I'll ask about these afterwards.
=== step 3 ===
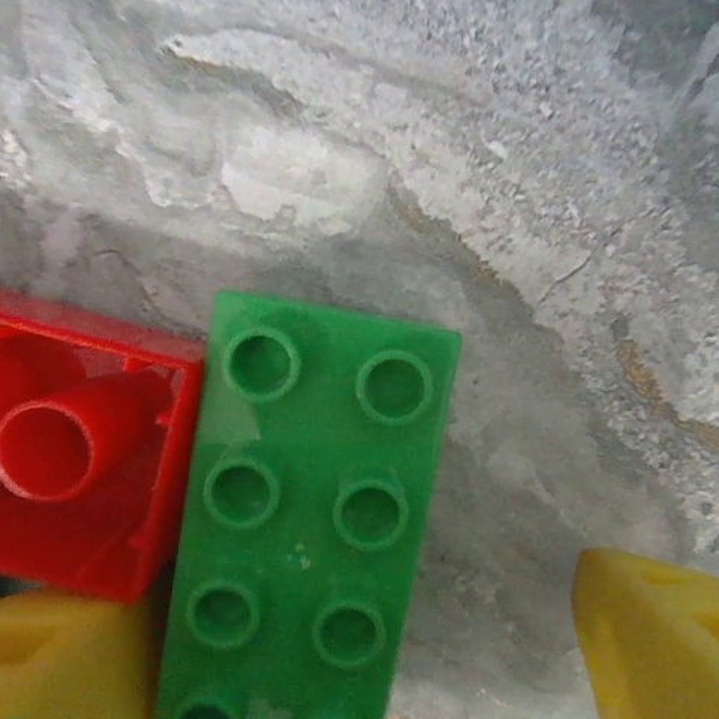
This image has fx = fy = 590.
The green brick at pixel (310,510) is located 0.028 meters from the end effector's fingertips.
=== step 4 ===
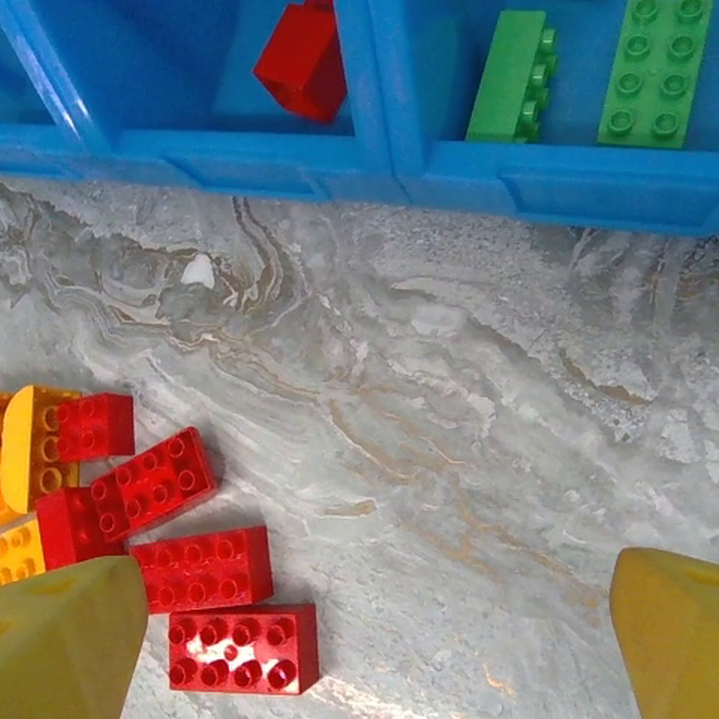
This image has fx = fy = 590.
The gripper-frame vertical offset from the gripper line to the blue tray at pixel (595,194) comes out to 0.038 meters up.
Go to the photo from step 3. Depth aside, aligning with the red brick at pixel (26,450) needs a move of 0.045 meters to the left and 0.030 meters up.
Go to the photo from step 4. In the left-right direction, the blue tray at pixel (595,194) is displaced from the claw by 0.077 meters to the right.
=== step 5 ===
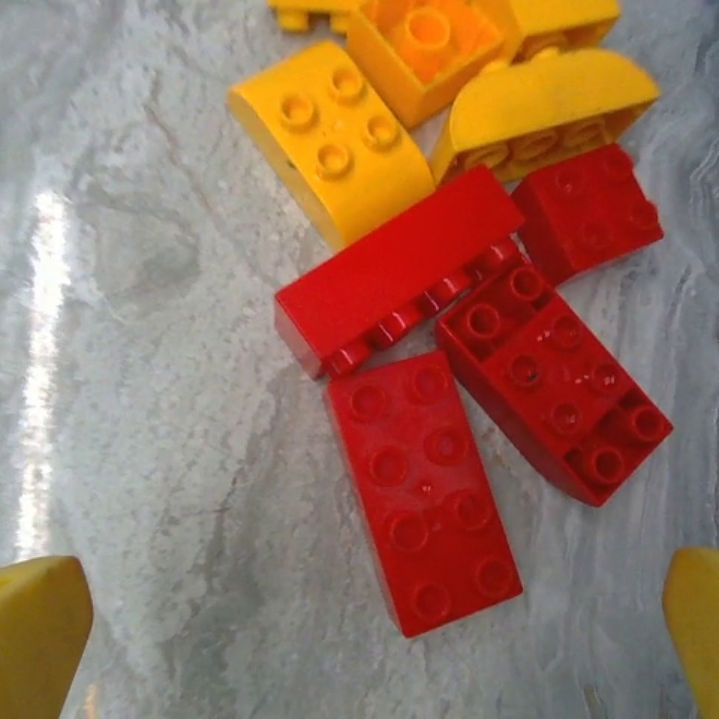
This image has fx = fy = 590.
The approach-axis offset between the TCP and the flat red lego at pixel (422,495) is 0.046 meters.
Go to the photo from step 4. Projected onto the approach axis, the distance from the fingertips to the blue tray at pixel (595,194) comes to 0.138 meters.
